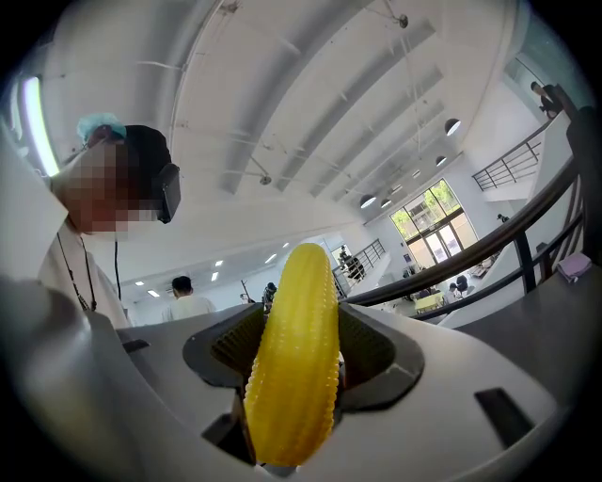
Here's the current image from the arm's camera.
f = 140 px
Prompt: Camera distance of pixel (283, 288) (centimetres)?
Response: About 9.5 centimetres.

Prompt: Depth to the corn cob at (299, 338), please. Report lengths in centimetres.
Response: About 6.9 centimetres.

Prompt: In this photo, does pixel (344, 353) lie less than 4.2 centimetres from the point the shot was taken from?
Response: No.

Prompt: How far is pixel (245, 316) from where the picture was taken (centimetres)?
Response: About 6.7 centimetres.

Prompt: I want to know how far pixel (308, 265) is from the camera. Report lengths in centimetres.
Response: About 10.0 centimetres.

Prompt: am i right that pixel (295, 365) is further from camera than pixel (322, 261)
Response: No.

